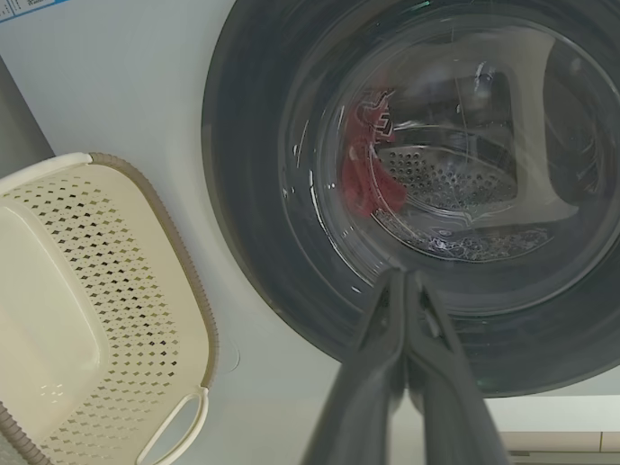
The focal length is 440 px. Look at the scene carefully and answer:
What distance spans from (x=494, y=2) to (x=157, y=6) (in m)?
0.219

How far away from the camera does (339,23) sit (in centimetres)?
27.7

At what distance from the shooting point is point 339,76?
1.010 ft

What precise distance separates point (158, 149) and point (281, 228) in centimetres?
11.2

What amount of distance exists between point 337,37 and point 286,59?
1.48 inches

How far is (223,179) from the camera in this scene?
1.144ft

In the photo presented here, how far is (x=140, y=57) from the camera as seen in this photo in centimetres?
32.3

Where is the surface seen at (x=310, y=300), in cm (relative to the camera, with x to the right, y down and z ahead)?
(0.1, 6.0, 39.0)

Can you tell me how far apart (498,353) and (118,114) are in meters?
0.364

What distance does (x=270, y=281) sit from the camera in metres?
0.386

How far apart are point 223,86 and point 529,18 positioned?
0.210 meters

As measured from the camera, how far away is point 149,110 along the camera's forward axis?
0.346 m

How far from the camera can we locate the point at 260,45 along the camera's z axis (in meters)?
0.291

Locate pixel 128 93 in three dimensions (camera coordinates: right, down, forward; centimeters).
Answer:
(-13.2, -10.1, 34.3)

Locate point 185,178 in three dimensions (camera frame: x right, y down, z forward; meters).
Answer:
(-0.098, -0.043, 0.374)

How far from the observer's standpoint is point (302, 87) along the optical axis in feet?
1.015

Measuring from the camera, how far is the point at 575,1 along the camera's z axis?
235 mm
